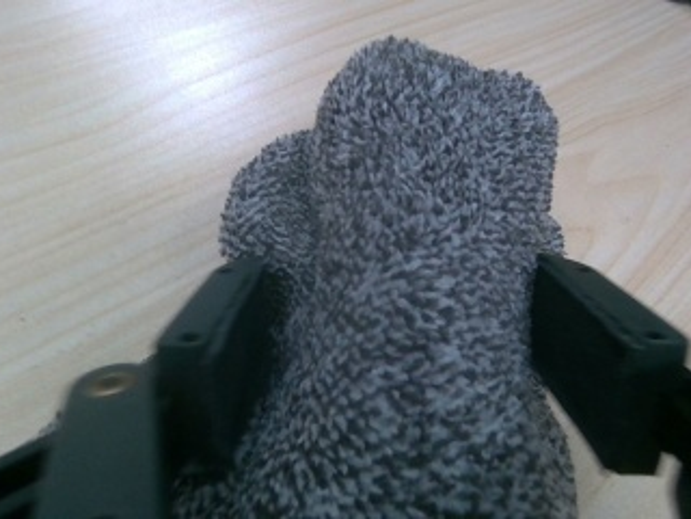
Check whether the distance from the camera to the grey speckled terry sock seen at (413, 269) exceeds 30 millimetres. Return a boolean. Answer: True
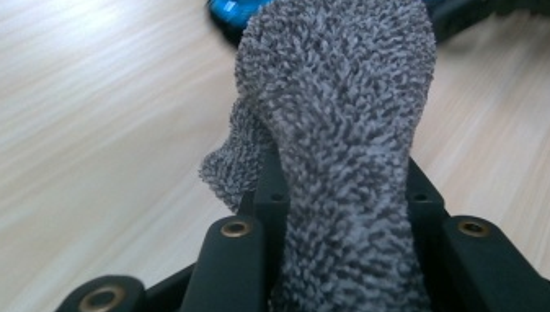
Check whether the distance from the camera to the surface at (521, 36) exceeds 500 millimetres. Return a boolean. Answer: False
